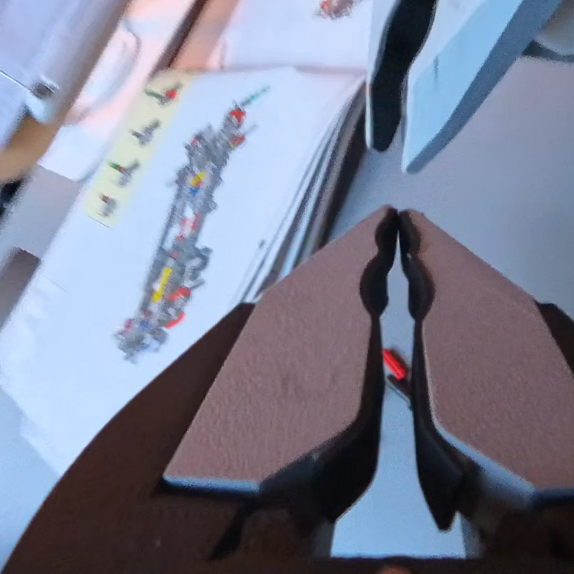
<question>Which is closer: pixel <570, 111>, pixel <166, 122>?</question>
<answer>Pixel <570, 111></answer>
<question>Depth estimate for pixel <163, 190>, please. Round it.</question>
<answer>33 centimeters</answer>
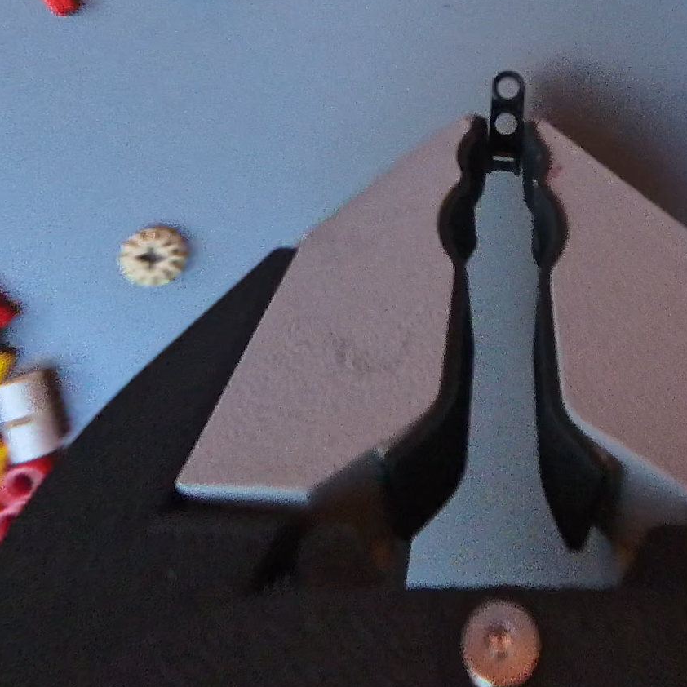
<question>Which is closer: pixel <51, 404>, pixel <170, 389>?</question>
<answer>Pixel <170, 389></answer>
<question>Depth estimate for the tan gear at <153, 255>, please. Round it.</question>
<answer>16 centimeters</answer>
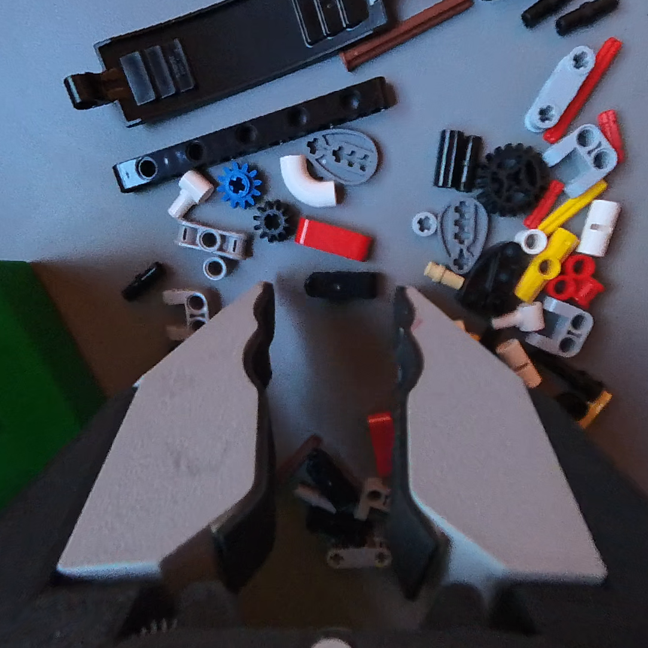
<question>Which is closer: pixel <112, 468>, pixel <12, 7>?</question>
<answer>Pixel <112, 468></answer>
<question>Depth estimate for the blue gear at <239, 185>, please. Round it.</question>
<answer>15 centimeters</answer>
